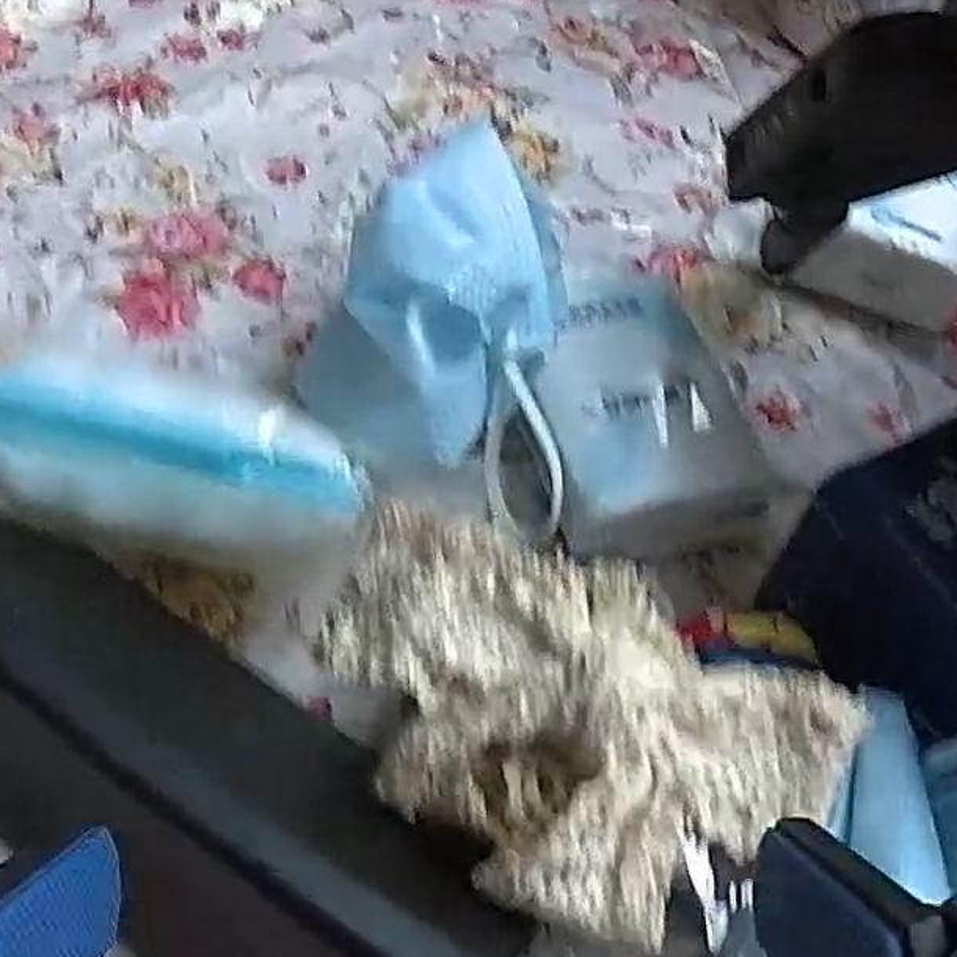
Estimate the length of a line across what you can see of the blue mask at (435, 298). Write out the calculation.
True span ≈ 4.6 cm
Edges: (353, 238), (517, 359)
Span in the image = √((517 − 353)² + (359 − 238)²) = 204 px
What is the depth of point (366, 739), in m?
0.26
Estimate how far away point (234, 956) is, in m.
0.20
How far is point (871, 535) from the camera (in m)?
0.23
